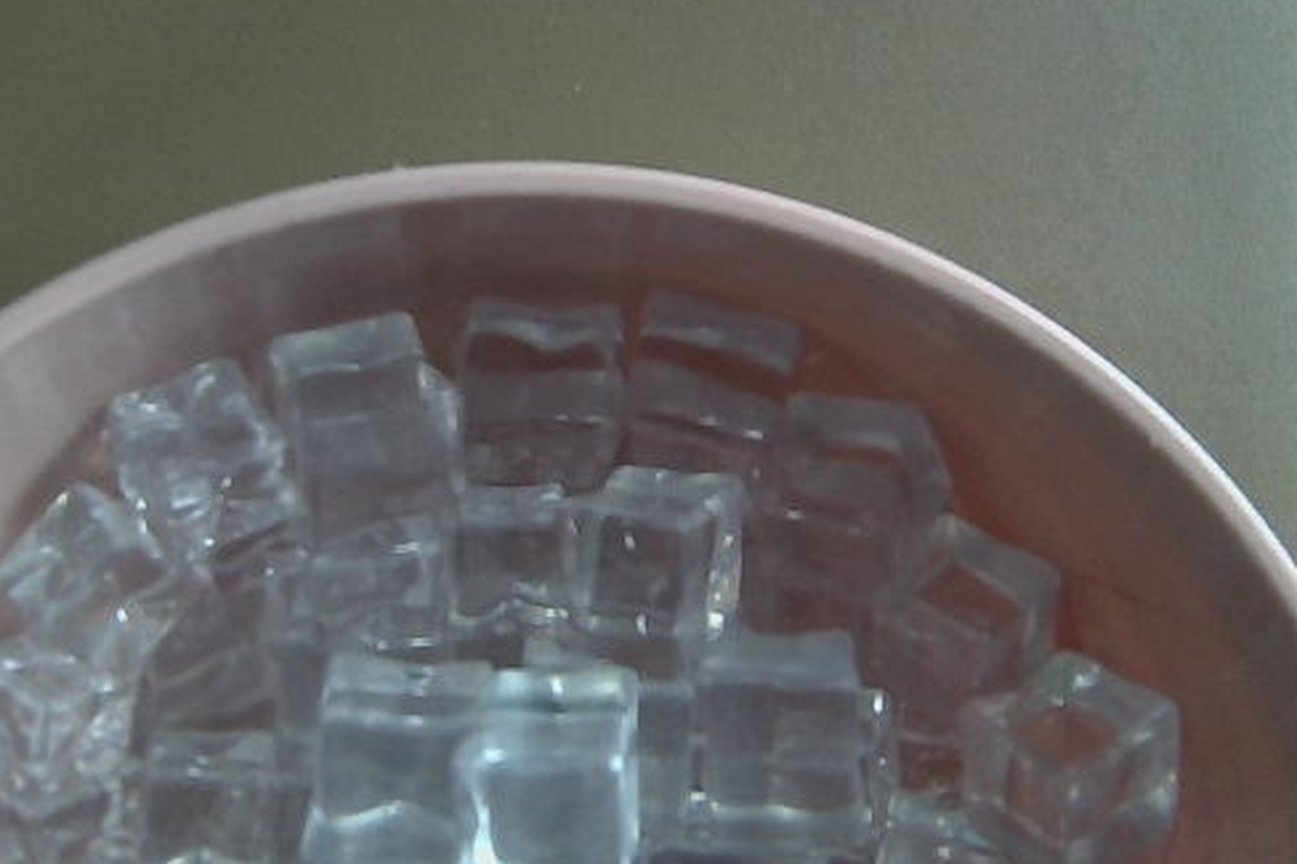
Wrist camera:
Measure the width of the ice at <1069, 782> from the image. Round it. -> 3 centimeters
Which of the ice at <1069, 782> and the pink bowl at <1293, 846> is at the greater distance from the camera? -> the ice
